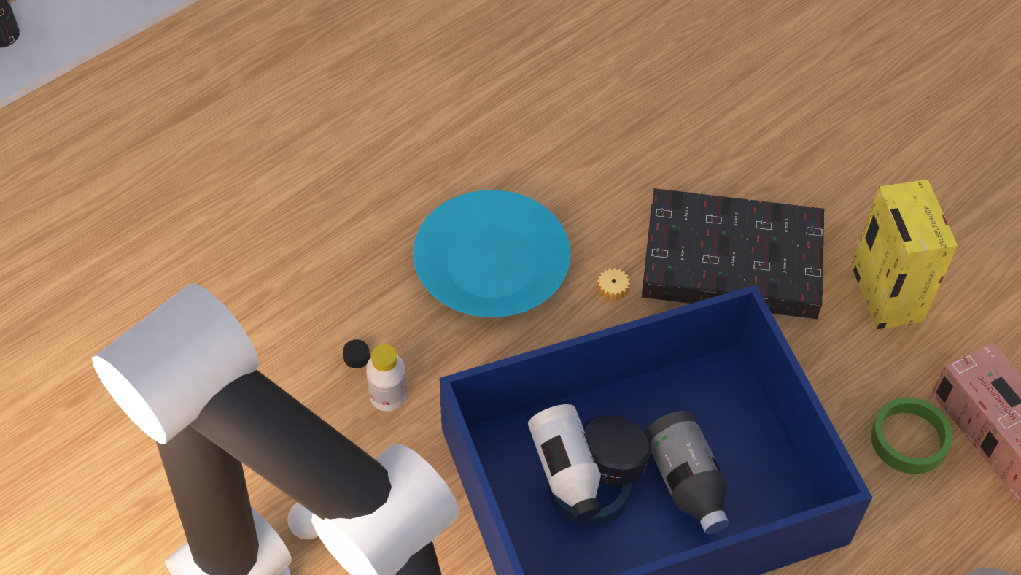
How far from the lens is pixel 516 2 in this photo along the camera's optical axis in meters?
2.195

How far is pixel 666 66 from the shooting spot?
2126 millimetres

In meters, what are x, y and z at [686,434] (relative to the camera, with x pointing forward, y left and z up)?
(1.702, -0.205, -0.171)

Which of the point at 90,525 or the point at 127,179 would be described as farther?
the point at 127,179

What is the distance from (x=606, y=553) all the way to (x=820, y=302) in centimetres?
43.5

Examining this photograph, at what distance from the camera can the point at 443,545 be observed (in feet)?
5.544

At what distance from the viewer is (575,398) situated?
1802 millimetres

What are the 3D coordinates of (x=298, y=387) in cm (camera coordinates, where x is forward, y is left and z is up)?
(180.7, 26.2, -12.3)

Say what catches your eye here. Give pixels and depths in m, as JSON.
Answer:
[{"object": "plate", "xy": [491, 253], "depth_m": 1.924}]

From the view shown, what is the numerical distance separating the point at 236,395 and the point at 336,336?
2.166ft

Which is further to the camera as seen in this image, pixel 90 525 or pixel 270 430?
pixel 90 525

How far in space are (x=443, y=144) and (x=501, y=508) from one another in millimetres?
564

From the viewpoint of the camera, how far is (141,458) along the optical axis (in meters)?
1.747

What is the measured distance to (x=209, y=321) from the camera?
1169 millimetres

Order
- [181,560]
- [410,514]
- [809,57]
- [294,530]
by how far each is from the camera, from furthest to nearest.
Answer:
1. [809,57]
2. [294,530]
3. [181,560]
4. [410,514]

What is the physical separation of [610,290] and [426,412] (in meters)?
0.290

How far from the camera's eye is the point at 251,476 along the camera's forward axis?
1.736m

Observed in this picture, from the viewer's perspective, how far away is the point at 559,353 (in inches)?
67.33
